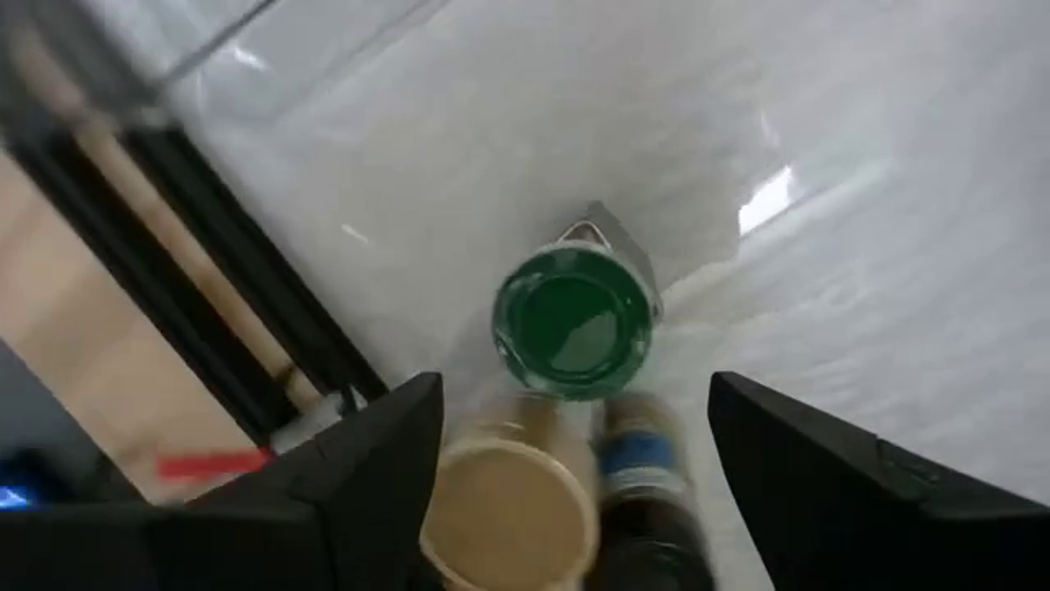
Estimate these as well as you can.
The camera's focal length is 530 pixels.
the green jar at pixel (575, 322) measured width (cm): 4.6
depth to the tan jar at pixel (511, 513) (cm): 16.3
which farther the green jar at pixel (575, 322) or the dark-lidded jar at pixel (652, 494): dark-lidded jar
